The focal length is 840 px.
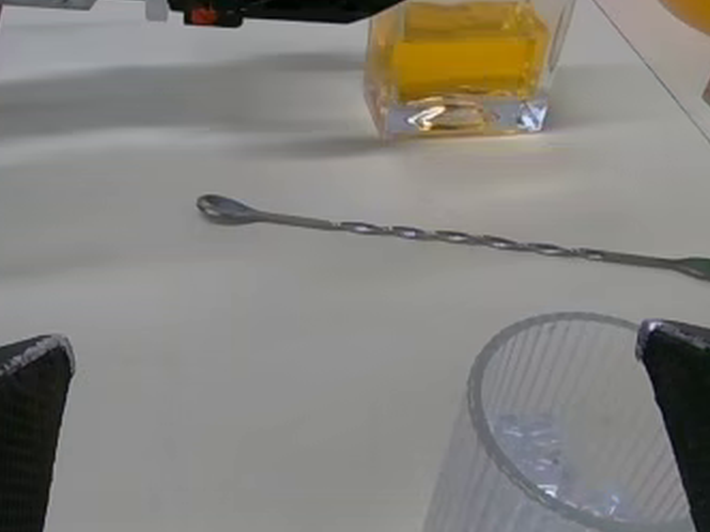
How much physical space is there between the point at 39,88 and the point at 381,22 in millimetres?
187

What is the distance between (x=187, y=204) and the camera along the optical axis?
0.391m

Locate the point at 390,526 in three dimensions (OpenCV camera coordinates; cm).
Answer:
(1.1, 8.7, 28.1)

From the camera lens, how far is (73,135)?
41.9cm

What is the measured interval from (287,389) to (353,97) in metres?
0.213

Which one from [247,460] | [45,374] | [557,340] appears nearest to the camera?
[45,374]

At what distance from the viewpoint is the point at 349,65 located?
49.9cm

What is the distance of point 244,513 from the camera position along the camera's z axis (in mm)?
278

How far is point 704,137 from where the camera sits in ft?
1.580

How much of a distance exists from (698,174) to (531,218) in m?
0.106

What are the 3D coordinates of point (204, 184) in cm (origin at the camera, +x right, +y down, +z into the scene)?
(-7.3, -3.9, 40.3)

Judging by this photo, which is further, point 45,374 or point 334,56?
point 334,56

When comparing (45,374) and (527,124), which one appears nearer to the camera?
(45,374)

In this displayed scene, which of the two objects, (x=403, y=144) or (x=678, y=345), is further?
(x=403, y=144)

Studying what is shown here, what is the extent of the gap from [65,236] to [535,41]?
0.815ft

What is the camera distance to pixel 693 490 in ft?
0.319

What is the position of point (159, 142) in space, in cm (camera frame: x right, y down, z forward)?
(-10.0, -6.3, 42.4)

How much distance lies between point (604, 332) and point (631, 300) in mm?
150

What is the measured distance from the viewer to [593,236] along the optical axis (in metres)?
0.407

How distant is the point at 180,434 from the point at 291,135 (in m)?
0.195

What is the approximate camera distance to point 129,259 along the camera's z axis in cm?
36.0

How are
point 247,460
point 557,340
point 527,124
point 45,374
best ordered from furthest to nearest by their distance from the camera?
point 527,124
point 247,460
point 557,340
point 45,374

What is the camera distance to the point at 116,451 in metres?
0.288
